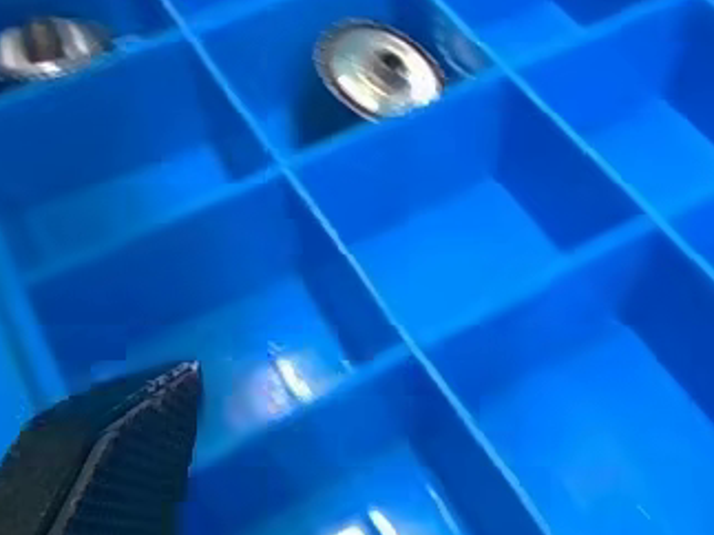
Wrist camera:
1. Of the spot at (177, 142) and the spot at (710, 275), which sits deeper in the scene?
It's the spot at (177, 142).
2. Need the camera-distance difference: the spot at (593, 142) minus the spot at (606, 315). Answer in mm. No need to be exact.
Just about 43 mm.
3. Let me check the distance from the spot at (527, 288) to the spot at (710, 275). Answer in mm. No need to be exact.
About 34 mm apart.
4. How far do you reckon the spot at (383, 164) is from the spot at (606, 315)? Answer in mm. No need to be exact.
They're about 61 mm apart.
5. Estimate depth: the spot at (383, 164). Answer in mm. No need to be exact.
It's about 202 mm away.
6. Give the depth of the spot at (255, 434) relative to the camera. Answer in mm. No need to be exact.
The camera is 148 mm from the spot at (255, 434).
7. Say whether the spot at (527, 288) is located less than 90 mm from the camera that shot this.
no
